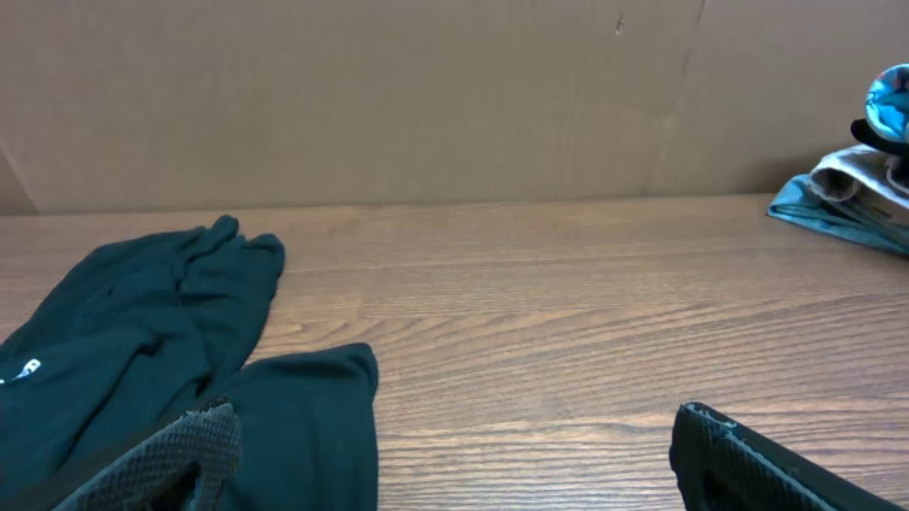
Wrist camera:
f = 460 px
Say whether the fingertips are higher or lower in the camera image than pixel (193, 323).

lower

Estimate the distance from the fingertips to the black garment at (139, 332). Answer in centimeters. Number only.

33.9

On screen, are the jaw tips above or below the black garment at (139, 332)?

below

